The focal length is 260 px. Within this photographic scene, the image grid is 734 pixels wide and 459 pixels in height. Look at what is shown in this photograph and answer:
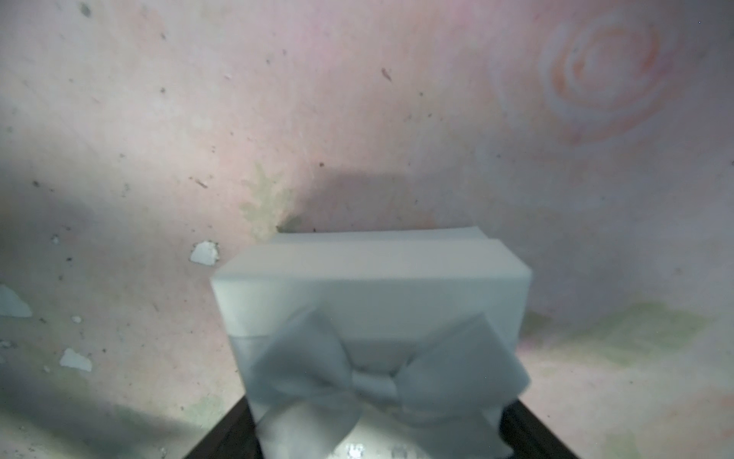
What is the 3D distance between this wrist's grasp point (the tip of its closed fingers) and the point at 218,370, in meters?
0.08

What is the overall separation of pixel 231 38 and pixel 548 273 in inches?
4.95

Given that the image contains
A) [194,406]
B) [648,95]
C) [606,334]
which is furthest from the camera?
[194,406]

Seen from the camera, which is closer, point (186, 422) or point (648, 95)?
point (648, 95)

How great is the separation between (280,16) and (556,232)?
10.7 cm

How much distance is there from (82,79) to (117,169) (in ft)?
0.08

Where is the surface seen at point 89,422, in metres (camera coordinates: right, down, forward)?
(-0.151, 0.092, 0.138)

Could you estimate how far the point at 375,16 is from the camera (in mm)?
71

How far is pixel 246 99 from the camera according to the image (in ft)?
0.26

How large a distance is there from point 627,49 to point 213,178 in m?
0.13

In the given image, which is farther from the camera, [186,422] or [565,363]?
[186,422]

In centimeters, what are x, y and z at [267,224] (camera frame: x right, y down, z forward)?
(-3.8, -0.4, 9.4)

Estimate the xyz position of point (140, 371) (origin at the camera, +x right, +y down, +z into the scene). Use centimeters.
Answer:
(-11.0, 5.9, 12.3)

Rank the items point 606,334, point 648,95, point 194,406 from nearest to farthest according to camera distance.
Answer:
1. point 648,95
2. point 606,334
3. point 194,406

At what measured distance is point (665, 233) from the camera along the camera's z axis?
3.41 inches

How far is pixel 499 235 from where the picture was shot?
0.296 ft

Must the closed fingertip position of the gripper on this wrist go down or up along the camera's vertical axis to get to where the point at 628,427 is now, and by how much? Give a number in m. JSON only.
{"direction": "down", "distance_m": 0.030}

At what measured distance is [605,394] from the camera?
111mm

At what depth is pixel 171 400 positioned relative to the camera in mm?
128

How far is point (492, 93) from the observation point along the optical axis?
0.08 metres

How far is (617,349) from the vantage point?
10.3 cm

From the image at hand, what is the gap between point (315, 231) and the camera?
0.09m

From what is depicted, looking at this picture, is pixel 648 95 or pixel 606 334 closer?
pixel 648 95

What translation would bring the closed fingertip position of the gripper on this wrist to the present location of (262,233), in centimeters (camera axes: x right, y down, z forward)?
(-4.1, -5.2, 0.0)

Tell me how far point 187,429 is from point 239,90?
0.516ft

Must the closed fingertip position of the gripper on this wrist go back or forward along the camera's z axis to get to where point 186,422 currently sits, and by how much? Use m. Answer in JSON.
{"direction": "forward", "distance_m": 0.038}

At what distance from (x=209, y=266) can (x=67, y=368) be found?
0.10m
